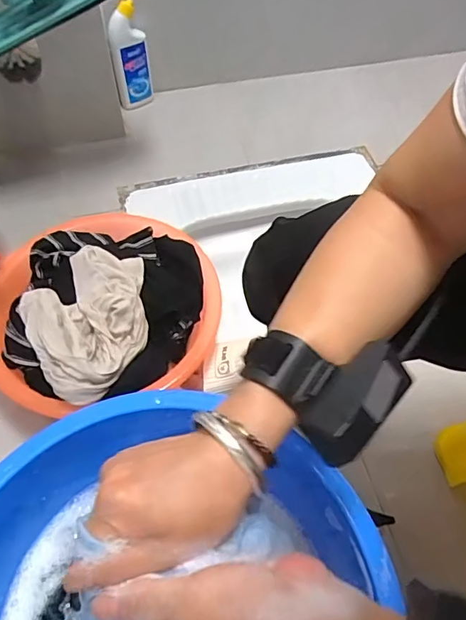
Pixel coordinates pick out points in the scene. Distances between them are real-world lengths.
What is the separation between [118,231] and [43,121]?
470 millimetres

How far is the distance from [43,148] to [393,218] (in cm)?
88.3

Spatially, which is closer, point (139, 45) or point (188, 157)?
point (139, 45)

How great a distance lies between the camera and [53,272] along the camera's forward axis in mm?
757

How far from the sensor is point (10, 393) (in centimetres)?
68.1

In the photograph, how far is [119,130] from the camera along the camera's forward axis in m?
1.239

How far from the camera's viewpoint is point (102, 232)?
0.828 m

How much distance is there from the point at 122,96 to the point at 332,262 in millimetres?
1008

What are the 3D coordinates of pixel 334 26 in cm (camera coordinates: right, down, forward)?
(23.0, -64.1, 109.3)

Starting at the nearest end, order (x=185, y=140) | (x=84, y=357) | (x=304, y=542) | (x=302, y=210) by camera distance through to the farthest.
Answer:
1. (x=304, y=542)
2. (x=84, y=357)
3. (x=302, y=210)
4. (x=185, y=140)

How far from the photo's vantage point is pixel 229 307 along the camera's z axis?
108.6 centimetres

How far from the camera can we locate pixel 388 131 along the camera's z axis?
138.2 centimetres

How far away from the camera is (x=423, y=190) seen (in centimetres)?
30.1

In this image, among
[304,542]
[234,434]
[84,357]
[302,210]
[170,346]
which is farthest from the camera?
[302,210]

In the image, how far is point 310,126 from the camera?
51.58 inches

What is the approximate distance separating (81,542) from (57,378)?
1.298ft

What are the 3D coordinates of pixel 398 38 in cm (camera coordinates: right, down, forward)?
(40.8, -67.2, 119.8)

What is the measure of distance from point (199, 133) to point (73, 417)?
902 mm

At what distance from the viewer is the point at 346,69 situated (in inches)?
48.44

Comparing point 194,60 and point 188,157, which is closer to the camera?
point 194,60

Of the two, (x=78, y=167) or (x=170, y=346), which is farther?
(x=78, y=167)

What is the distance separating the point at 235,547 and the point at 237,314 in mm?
802

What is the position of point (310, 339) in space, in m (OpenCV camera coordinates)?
(0.049, 0.019, 0.314)
